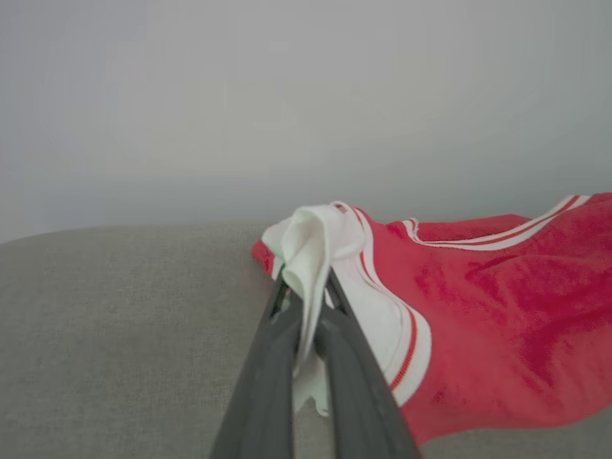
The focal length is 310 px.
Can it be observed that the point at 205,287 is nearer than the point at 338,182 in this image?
Yes

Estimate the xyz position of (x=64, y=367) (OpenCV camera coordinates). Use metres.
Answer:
(-0.194, 0.111, 0.247)

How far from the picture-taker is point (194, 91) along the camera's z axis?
1.067 ft

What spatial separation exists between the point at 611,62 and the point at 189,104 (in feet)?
1.583

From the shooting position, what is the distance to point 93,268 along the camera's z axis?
30.6 cm

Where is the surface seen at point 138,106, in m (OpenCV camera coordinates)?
(-0.184, -0.134, 0.337)

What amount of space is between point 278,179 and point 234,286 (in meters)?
0.176

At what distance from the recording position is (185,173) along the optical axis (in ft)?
1.348

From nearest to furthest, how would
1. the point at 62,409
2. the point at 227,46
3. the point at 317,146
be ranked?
the point at 62,409 < the point at 227,46 < the point at 317,146

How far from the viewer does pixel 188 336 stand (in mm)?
267

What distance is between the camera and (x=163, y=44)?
11.35 inches

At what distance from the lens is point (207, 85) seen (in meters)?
0.320

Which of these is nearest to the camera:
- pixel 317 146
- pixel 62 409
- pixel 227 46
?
pixel 62 409

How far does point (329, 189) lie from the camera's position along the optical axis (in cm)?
43.9

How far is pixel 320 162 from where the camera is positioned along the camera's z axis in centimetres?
40.4

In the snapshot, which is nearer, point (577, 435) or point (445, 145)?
point (577, 435)

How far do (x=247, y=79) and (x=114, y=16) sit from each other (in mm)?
127

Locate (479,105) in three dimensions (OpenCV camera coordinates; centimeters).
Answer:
(19.9, -14.3, 35.1)

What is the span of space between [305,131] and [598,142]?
1.304 feet

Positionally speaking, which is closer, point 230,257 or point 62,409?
point 62,409

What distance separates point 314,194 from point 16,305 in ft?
1.133

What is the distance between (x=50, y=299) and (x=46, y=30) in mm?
250

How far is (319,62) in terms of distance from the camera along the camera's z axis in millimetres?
307
